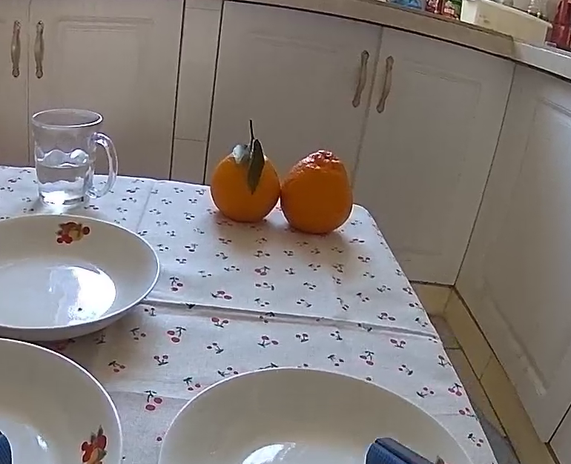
Point 19,319 closer than 200 millimetres to the lens? True or false?
false
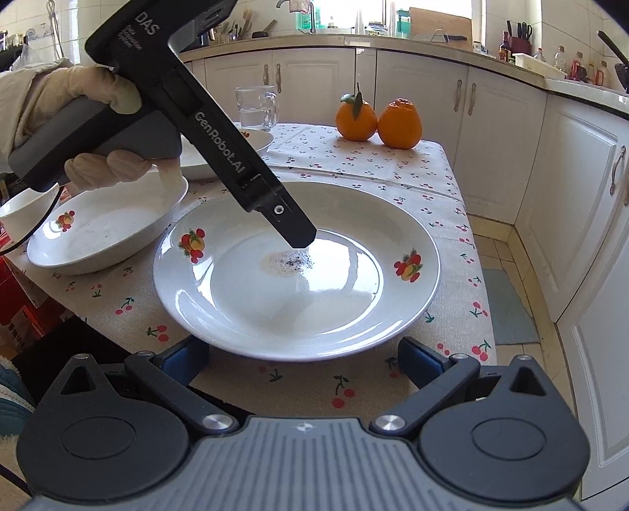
Point 130,184 closer than 100 millimetres to the lens? True or false?
false
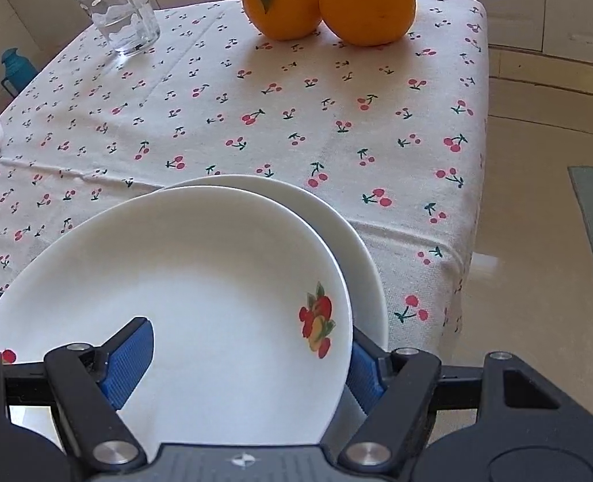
Point 542,321 closer than 1000 millimetres to the lens? True or false?
true
